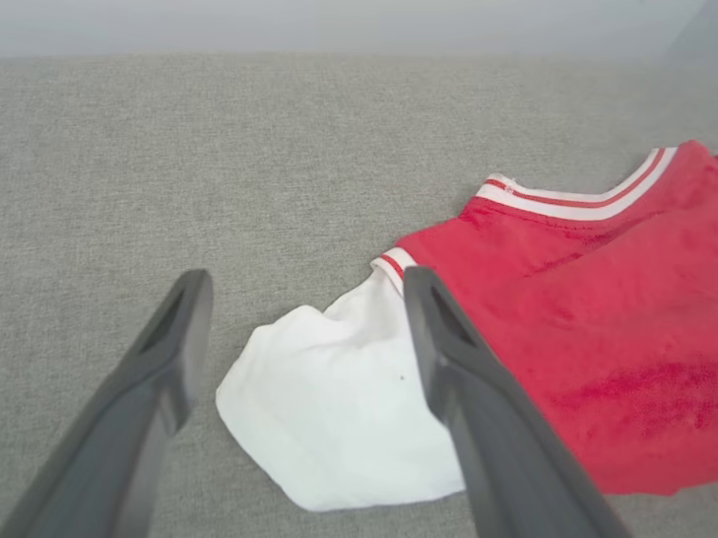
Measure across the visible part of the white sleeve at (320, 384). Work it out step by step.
True size: about 8.4 cm
Edges: (294, 310), (363, 507)
Apparent size = sqrt((363 - 294)^2 + (507 - 310)^2) = 209 px
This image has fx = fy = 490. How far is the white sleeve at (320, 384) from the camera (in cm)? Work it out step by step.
Distance from the camera = focal length * true size / apparent size = 490 * 8.4 / 209 = 19.7 cm
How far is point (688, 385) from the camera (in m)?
0.21
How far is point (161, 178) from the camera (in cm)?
28.6
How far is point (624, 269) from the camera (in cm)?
25.5
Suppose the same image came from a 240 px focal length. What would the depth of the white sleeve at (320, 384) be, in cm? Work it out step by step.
Distance from the camera = focal length * true size / apparent size = 240 * 8.4 / 209 = 9.6 cm
